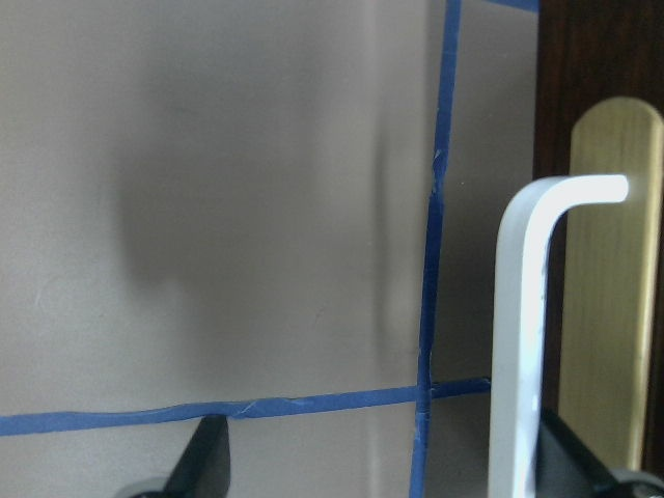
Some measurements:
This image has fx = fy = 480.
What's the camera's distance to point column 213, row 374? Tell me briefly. Roughly 26.0 cm from the viewpoint.
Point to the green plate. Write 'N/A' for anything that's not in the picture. N/A
